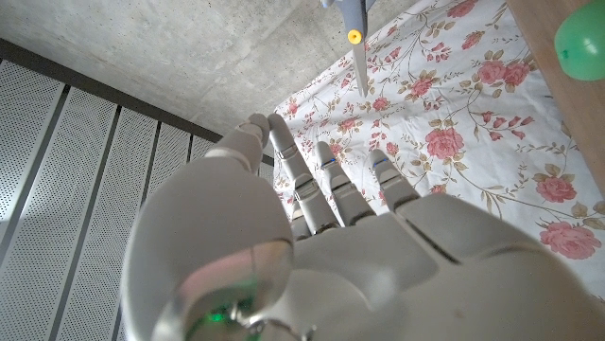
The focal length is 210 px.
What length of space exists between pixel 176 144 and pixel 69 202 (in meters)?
0.554

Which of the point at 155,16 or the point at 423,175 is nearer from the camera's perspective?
the point at 423,175

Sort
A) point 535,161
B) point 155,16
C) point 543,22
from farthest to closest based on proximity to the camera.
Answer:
1. point 155,16
2. point 535,161
3. point 543,22

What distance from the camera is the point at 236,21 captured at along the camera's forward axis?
2.783 ft

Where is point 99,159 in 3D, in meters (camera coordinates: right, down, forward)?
(-0.967, -0.071, 1.026)

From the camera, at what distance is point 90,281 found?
907 millimetres

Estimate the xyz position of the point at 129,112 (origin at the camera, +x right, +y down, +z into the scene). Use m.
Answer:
(-0.936, -0.324, 1.171)

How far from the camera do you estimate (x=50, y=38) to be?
2.882 feet

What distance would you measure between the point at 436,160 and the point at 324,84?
559 millimetres

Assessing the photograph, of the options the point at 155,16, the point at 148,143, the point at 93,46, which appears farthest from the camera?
the point at 148,143

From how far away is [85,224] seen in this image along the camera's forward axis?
36.90 inches

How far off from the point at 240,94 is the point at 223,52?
0.263m

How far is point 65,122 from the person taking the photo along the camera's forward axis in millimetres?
962

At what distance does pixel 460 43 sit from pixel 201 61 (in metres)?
1.023

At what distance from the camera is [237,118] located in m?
1.423

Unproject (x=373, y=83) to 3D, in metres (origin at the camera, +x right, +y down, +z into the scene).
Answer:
(0.274, -0.303, 0.757)

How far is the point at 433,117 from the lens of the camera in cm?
58.6

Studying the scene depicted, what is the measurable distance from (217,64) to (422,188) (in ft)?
3.326

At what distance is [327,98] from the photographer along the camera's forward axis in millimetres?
897

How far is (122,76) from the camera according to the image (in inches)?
42.00

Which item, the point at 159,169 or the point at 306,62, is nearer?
the point at 306,62

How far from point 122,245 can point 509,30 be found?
62.77 inches

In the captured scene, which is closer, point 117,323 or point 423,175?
point 423,175
